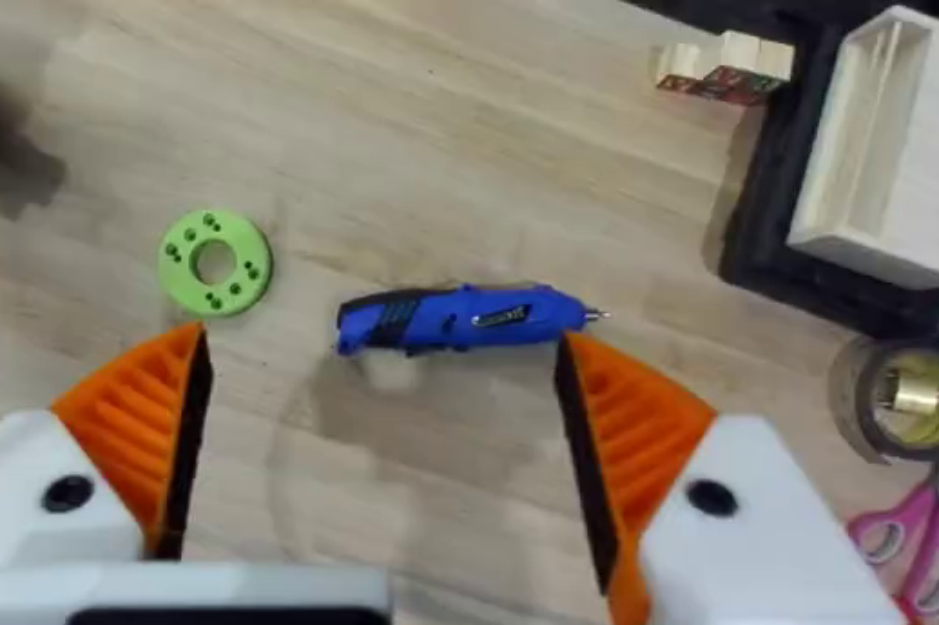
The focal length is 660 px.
Q1. What would you say the width of the green disc is, in cm?
A1. 9.0

Q2. what depth is the green disc at
(in cm)
A2. 54.3

